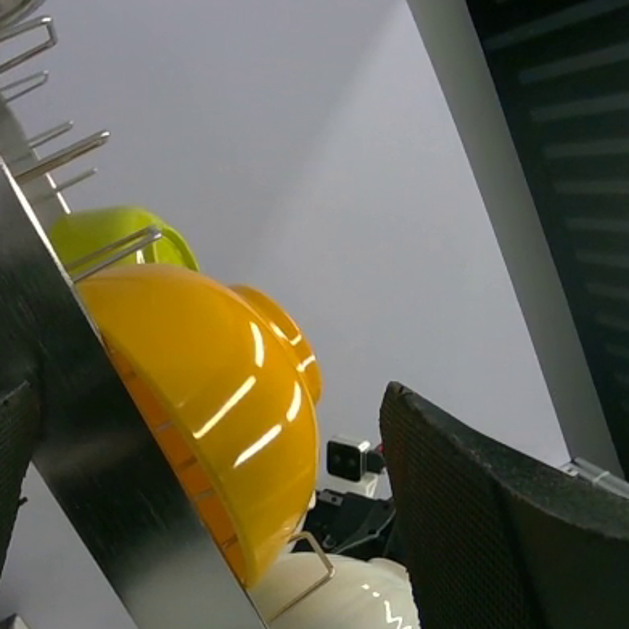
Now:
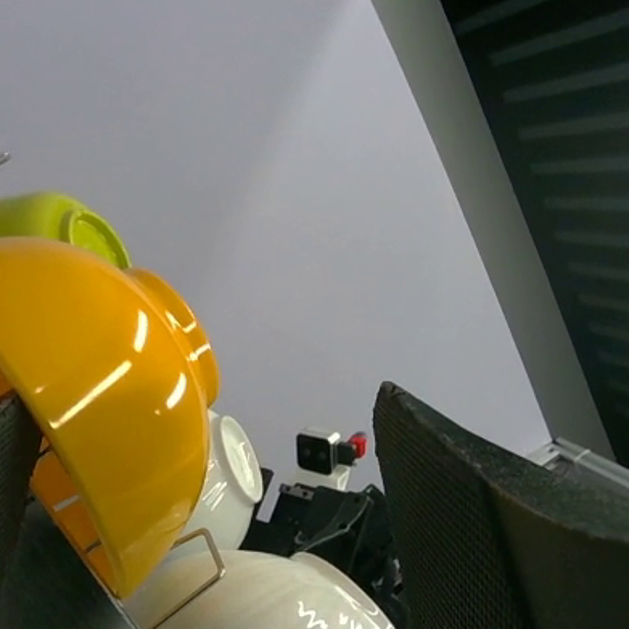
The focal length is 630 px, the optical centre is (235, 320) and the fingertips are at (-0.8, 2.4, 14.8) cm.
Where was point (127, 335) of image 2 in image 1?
[249, 351]
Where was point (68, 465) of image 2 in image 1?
[211, 473]
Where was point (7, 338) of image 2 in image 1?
[152, 358]
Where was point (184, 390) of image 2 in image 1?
[300, 401]
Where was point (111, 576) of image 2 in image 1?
[243, 569]
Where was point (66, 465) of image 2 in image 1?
[210, 473]
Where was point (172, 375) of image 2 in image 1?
[289, 388]
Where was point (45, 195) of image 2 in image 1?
[126, 210]
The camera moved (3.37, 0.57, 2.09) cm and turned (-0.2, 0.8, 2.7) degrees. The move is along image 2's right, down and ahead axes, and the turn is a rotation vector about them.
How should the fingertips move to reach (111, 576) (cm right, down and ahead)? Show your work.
Same point in image 1: (243, 569)
Lens distortion: small
Corrected for the turn = (243, 569) rotated by (0.2, -0.8, -2.7) degrees = (246, 566)
Shift in x = 246 − 111 = 135 px
Pixels from centre = 246 − 235 = 11 px
Depth = (focal length × move right − pixels from centre × move ahead) ÷ shift = (630 × 3.37 − 11 × 2.09) ÷ 135 = (2123.1 − 22.99) ÷ 135 = 2100.11 ÷ 135 = 15.6 cm
Right of the camera = (x − centre x) × depth ÷ focal length = (111 − 235) × 15.6 ÷ 630 = -3.1 cm
Down from the camera = (y − centre y) × depth ÷ focal length = (576 − 320) × 15.6 ÷ 630 = 6.3 cm
Offset = (right, down, depth) − fingertips = (-3.1, 6.3, 15.6) − (-0.8, 2.4, 14.8) = (-2.3, 3.9, 0.8) cm
Would the fingertips close on that exact spot? no
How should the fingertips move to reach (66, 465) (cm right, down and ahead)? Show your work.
Same point in image 1: (210, 473)
Lens distortion: small
Corrected for the turn = (210, 473) rotated by (0.2, -0.8, -2.7) degrees = (208, 472)
Shift in x = 208 − 66 = 142 px
Pixels from centre = 208 − 235 = -27 px
Depth = (focal length × move right − pixels from centre × move ahead) ÷ shift = (630 × 3.37 − (-27) × 2.09) ÷ 142 = (2123.1 − (-56.43)) ÷ 142 = 2179.53 ÷ 142 = 15.3 cm
Right of the camera = (x − centre x) × depth ÷ focal length = (66 − 235) × 15.3 ÷ 630 = -4.1 cm
Down from the camera = (y − centre y) × depth ÷ focal length = (465 − 320) × 15.3 ÷ 630 = 3.5 cm
Offset = (right, down, depth) − fingertips = (-4.1, 3.5, 15.3) − (-0.8, 2.4, 14.8) = (-3.3, 1.1, 0.5) cm
Would the fingertips close on that exact spot? maybe
